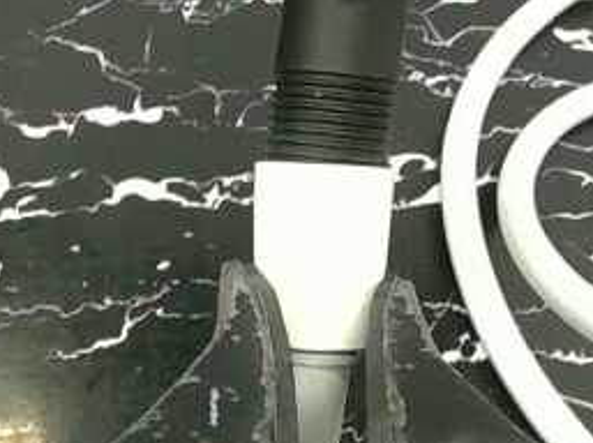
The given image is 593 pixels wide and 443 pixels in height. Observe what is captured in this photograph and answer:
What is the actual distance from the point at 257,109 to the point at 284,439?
0.27 metres

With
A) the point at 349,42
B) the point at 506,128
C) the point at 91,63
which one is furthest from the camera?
the point at 506,128

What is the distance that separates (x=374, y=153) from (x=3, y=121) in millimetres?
227

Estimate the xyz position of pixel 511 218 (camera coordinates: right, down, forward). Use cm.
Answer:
(7.9, -0.1, 33.1)

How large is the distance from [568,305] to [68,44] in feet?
0.69

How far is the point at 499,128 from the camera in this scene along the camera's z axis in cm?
38.6

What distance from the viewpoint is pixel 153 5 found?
373 mm

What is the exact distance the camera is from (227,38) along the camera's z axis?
1.228 ft

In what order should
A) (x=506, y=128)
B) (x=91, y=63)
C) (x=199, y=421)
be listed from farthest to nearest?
(x=506, y=128), (x=91, y=63), (x=199, y=421)

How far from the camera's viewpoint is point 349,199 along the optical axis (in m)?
0.14

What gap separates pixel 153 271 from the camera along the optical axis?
0.32 m

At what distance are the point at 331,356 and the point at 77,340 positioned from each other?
17.5 cm

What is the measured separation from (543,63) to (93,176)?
0.701 ft

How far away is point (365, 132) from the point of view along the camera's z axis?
0.14 meters

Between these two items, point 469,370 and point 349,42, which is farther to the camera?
point 469,370

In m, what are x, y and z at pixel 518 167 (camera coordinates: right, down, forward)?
(0.088, -0.022, 0.356)

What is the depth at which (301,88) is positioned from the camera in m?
0.14

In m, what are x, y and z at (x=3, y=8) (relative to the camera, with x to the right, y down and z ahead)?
(-0.114, -0.083, 0.354)

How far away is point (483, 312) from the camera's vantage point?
12.80 inches

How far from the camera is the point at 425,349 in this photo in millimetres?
107

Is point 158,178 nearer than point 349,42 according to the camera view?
No

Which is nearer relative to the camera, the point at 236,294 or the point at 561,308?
the point at 236,294
